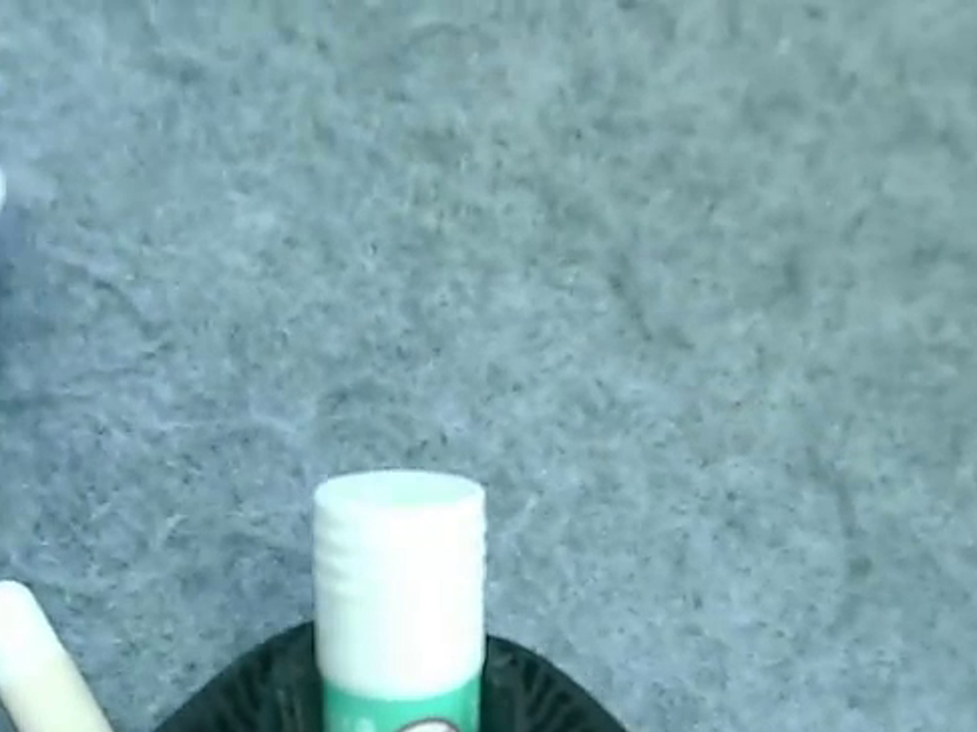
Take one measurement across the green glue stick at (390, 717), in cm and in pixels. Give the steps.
Physical span ≈ 1.9 cm
Opposite edges: (326, 717), (477, 717)
Span in the image = 477 − 326 = 151 px
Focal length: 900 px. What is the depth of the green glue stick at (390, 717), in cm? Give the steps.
Distance = focal length × physical span / span in the image = 900 × 1.9 / 151 = 11.3 cm
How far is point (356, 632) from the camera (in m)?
0.113
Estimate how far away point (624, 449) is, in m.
0.157
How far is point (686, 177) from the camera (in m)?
0.154
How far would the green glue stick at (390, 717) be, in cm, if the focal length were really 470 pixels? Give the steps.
Distance = focal length × physical span / span in the image = 470 × 1.9 / 151 = 5.9 cm
